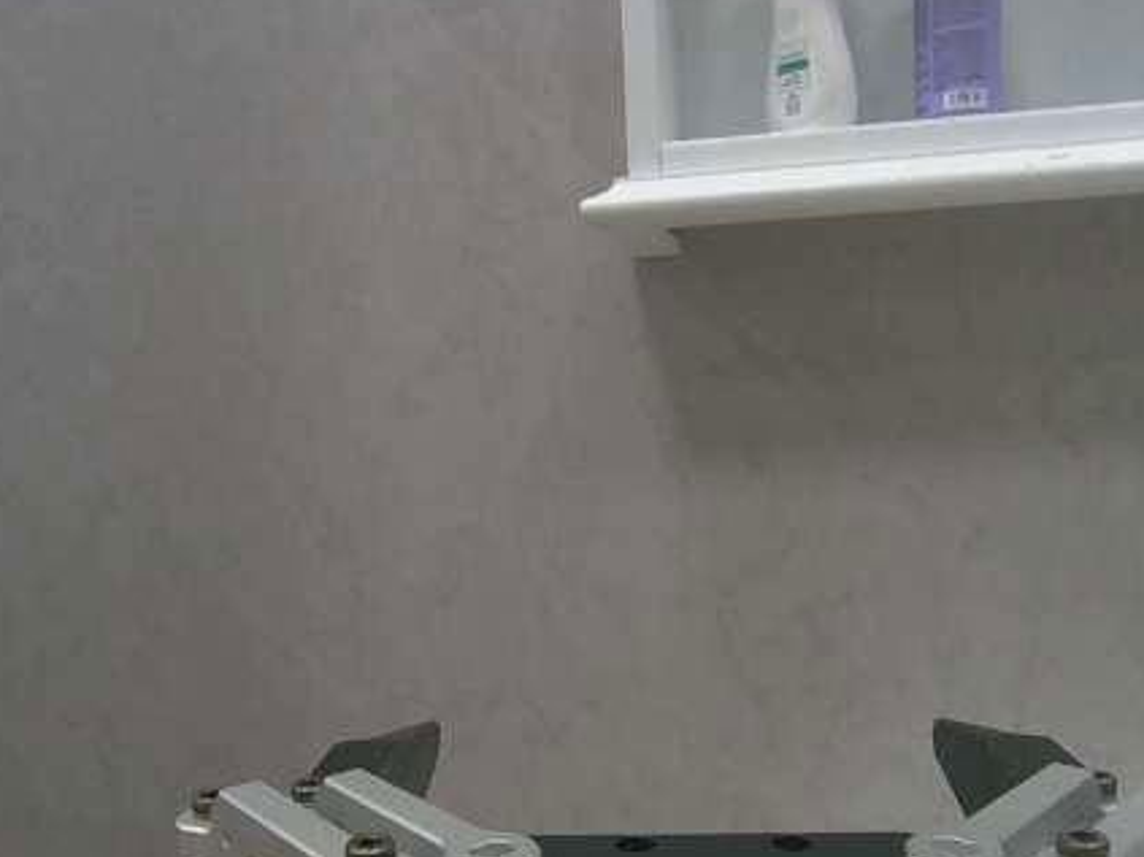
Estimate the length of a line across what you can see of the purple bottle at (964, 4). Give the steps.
True span ≈ 4.2 cm
Edge pixels: (915, 4), (999, 4)
Span in the image = 999 − 915 = 84 px
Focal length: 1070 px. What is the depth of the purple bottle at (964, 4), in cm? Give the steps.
Distance = focal length × true span / span in the image = 1070 × 4.2 / 84 = 53.5 cm
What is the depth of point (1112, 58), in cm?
59.0
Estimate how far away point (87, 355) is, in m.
0.742
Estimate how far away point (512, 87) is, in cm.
66.6
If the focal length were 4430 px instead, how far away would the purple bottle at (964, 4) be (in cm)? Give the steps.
Distance = focal length × true span / span in the image = 4430 × 4.2 / 84 = 221.5 cm
